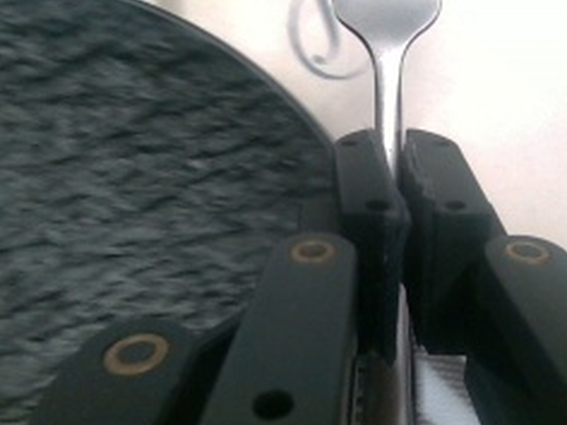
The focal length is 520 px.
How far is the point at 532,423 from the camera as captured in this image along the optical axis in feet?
0.197

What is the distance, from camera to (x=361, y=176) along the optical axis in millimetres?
94

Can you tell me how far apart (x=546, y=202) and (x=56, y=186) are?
0.468 feet

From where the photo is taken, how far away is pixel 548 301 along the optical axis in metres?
0.064

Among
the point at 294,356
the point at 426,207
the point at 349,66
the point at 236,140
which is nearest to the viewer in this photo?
the point at 294,356

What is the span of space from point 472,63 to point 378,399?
0.380ft

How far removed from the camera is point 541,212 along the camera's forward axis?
0.157m

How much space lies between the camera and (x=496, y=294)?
0.070 m

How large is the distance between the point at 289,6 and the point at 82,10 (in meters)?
0.058

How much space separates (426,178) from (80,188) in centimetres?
9.3

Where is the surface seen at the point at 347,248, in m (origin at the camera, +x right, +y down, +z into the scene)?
(0.010, 0.006, 0.080)

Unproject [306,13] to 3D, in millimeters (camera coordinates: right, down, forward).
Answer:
(8, -62, 163)

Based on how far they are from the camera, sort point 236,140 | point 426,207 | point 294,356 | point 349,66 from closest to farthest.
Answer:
point 294,356 < point 426,207 < point 236,140 < point 349,66

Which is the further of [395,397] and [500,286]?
[395,397]

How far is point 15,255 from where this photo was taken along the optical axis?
142 millimetres

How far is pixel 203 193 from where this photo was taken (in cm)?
14.1

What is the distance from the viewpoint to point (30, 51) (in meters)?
0.142

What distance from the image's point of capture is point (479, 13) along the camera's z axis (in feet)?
0.538

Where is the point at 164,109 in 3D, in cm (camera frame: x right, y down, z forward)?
(-3.0, -2.7, 14.2)

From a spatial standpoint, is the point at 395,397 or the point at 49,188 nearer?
the point at 395,397

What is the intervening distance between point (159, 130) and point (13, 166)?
0.038 metres

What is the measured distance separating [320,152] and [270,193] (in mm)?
17
